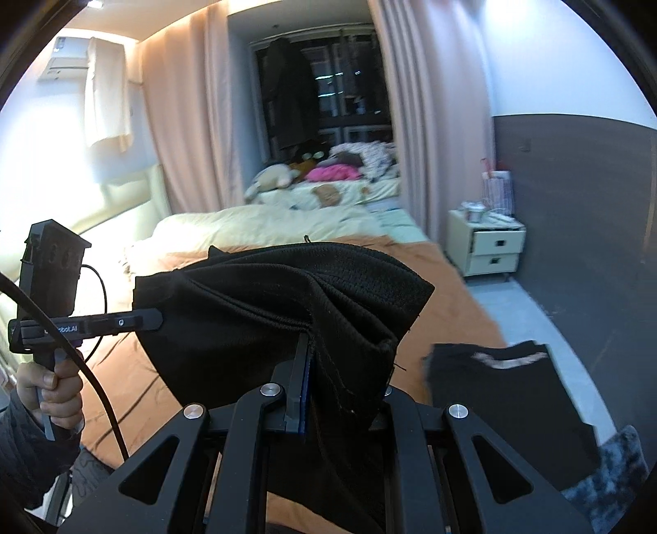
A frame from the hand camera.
- white nightstand in view: yep
- viewer distance to the surface at (479, 190): 1.49 metres
